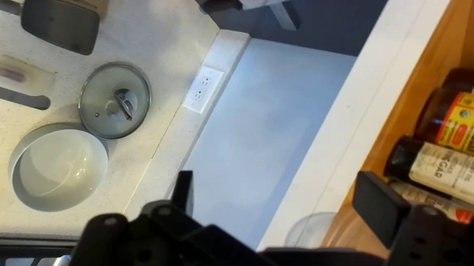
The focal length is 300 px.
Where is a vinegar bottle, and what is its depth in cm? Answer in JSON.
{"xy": [437, 167], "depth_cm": 29.8}
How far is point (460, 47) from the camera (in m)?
0.38
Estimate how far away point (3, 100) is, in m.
0.54
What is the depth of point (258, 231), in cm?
62.0
